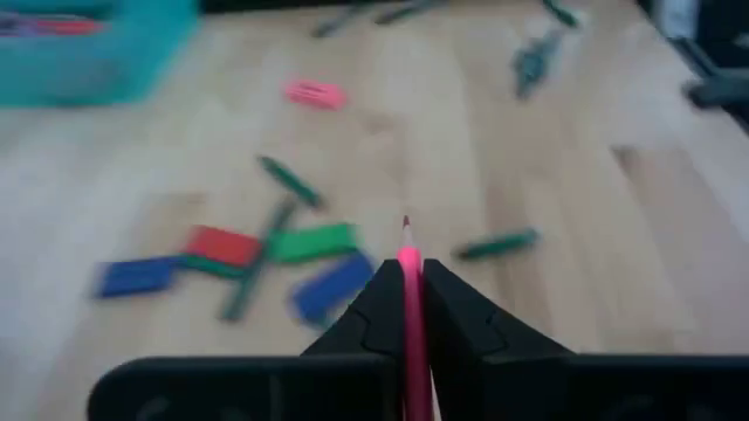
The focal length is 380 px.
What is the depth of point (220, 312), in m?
0.21
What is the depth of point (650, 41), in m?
0.34
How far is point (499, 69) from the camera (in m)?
0.33
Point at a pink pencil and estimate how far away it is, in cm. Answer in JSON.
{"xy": [410, 255], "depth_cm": 10.6}
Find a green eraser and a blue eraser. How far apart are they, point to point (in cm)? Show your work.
Green eraser: pixel (300, 246), depth ~ 22.4 cm
Blue eraser: pixel (334, 285), depth ~ 20.6 cm
Offset in the image plane ~ 3.0 cm
Depth offset = 22.4 - 20.6 = 1.8 cm
Distance = sqrt(offset in the image plane**2 + depth offset**2) = sqrt(3.0**2 + 1.8**2) = 3.5 cm
